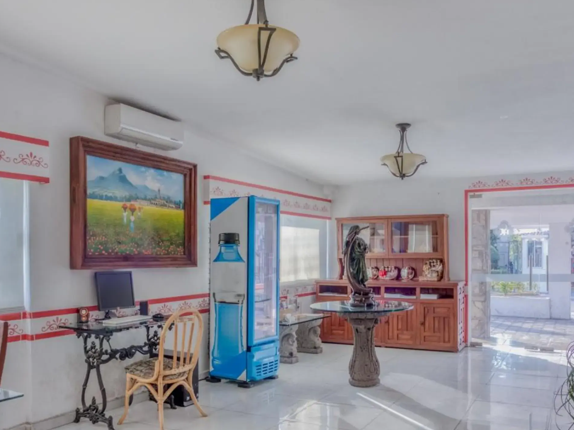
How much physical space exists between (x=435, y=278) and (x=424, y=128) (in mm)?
3190

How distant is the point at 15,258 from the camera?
13.3 feet

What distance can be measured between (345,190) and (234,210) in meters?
3.81

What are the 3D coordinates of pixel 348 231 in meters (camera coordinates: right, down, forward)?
(0.95, 0.27, 8.20)

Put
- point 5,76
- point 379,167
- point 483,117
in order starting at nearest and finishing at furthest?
point 5,76 → point 483,117 → point 379,167

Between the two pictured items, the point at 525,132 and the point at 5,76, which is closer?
the point at 5,76

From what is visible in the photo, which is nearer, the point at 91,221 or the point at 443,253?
the point at 91,221

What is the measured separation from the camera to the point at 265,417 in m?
4.40

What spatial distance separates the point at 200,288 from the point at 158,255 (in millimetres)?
808

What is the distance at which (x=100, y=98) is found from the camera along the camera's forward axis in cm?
474

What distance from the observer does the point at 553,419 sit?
4.34 m

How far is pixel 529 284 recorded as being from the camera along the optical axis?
8.74 m

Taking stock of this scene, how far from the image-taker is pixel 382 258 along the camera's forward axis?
8635 mm

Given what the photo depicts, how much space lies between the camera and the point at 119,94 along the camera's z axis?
15.6ft

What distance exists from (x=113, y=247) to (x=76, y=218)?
45cm

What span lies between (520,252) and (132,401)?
6.70 m

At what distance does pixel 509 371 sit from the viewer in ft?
20.5

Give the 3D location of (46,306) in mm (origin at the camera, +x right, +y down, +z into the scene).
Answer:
(-1895, 724, 4135)

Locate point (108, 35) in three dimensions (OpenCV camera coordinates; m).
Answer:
(-1.17, -1.16, 3.58)

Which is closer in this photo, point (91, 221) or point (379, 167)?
point (91, 221)

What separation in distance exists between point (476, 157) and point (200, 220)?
3.69m

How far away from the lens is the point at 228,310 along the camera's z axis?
5687 millimetres

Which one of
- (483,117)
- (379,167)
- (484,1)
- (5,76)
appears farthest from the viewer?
(379,167)
